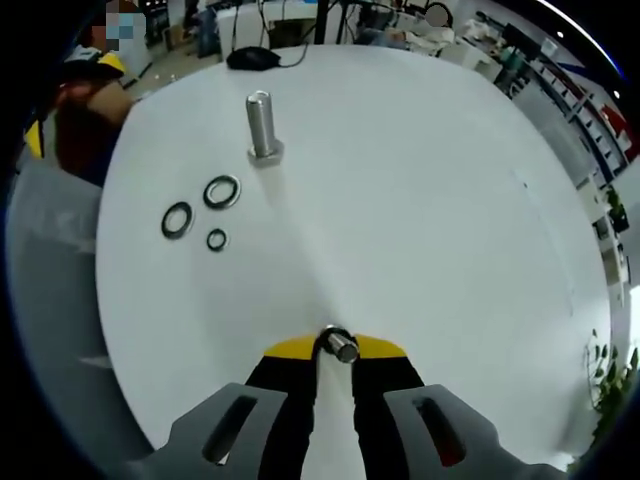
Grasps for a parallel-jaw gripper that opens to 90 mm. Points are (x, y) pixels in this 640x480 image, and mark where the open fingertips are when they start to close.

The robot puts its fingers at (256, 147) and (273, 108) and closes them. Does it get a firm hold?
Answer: Yes

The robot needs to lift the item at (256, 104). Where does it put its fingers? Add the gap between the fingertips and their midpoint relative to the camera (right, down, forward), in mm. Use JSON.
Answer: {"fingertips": [[240, 121], [286, 131]], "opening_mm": 46, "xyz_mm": [-54, -96, 148]}

